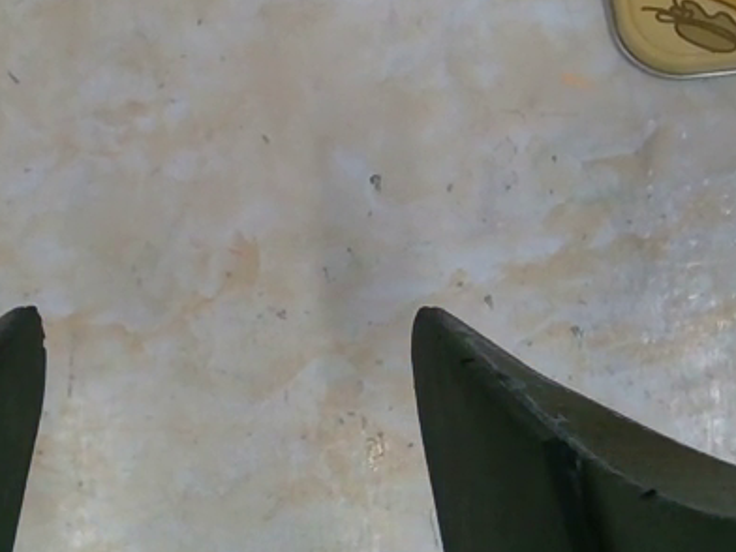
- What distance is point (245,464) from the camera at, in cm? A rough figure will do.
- About 30 cm.
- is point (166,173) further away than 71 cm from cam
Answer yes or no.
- No.
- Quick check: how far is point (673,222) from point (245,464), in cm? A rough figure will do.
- About 17 cm.
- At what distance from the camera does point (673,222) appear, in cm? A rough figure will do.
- About 28 cm.
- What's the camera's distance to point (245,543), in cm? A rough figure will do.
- About 30 cm.
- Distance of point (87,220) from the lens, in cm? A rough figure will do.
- About 31 cm.
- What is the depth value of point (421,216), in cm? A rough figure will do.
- About 29 cm.
